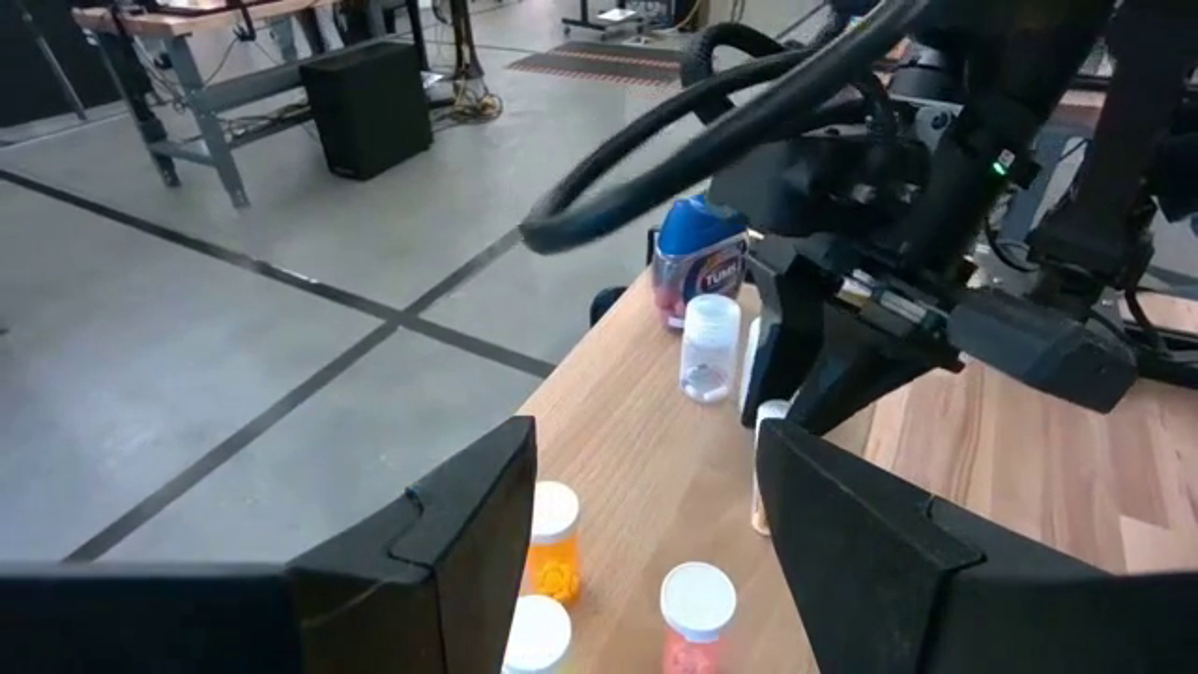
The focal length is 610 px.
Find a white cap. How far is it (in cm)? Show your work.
Position in the image: (697, 586)
Edges: (666, 579), (726, 621)
Span in pixels = √((726 - 666)² + (621 - 579)²) = 73 px
Real span ≈ 2.4 cm
Distance from the camera = focal length × real span / span in pixels = 610 × 2.4 / 73 = 20.1 cm
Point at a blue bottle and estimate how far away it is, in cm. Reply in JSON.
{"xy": [701, 240], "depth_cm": 39.5}
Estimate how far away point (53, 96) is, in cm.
382.4
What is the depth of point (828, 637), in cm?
8.2
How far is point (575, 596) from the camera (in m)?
0.276
